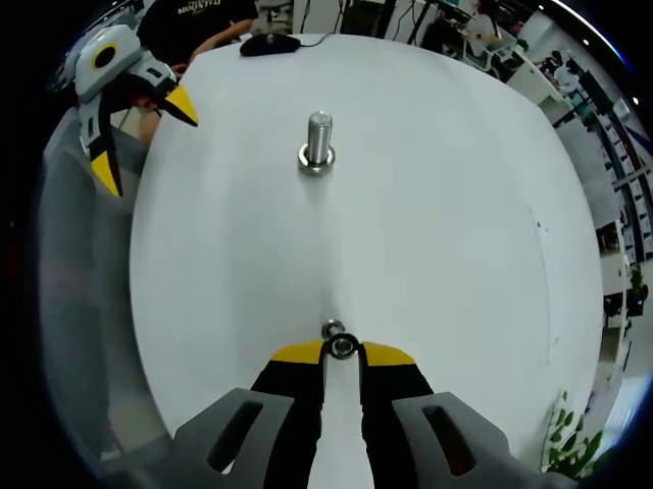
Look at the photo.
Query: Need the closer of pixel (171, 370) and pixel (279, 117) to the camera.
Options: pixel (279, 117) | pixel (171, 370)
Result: pixel (171, 370)
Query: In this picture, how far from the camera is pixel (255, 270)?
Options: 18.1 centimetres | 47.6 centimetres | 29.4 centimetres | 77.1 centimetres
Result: 18.1 centimetres
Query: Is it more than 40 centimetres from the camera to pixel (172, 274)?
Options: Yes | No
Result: No
